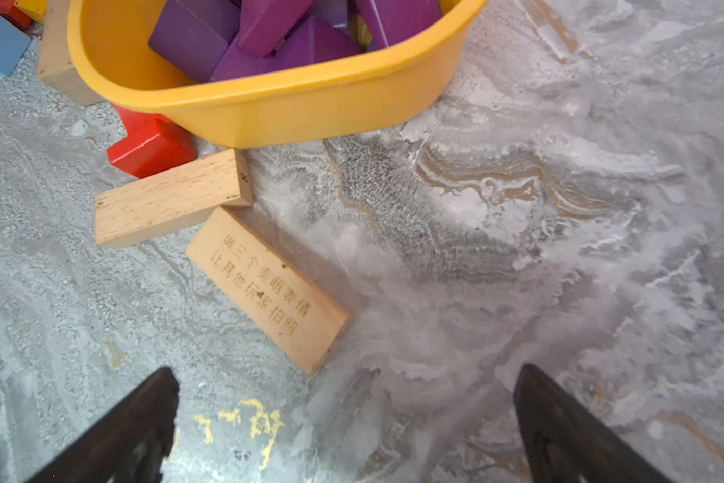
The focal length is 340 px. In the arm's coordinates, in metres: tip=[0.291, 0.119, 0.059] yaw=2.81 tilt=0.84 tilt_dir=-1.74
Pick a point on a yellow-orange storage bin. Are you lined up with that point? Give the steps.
Yellow-orange storage bin: pixel (300, 112)
Spot straight below the gripper: (363, 368)
Offset right in the picture ≈ -0.017 m
Offset up in the picture ≈ 0.085 m
Picture right, in the arm's axes = (cos(yaw), sin(yaw)) = (cos(2.81), sin(2.81)) = (-0.946, 0.326)
Picture up, in the arm's axes = (-sin(yaw), cos(yaw)) = (-0.326, -0.946)
Move = offset right × picture right + offset up × picture up = -0.017 × (-0.946, 0.326) + 0.085 × (-0.326, -0.946) = (-0.012, -0.086) m
New position = tip + move = (0.291, 0.119) + (-0.012, -0.086) = (0.279, 0.033) m
Distance to move = √((-0.012)² + (-0.086)²) = 0.087 m
Lined up (within 0.02 m)? 0.087 ≥ 0.02, so no
